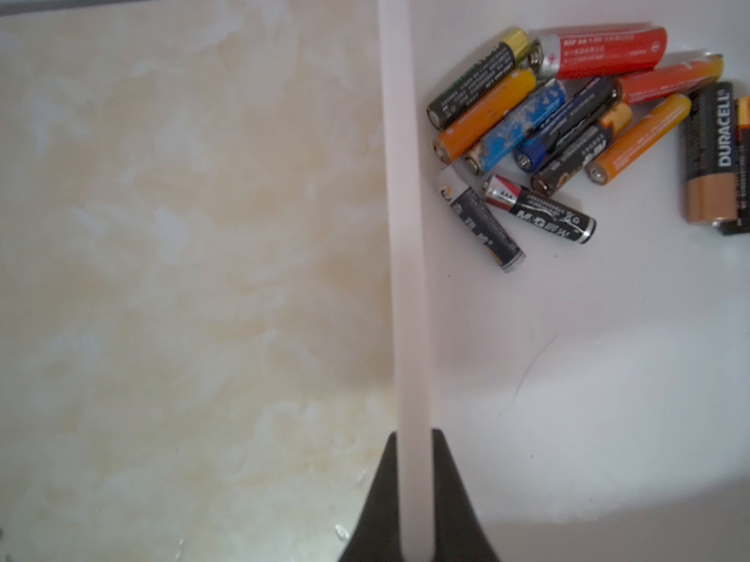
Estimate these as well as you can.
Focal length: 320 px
What's the z-distance of the blue battery near (x=501, y=139) from the camera (cm)? Digits only.
Answer:
12.1
How long is the red battery near (x=570, y=53) in reality (cm)? Digits only.
Answer:
5.2
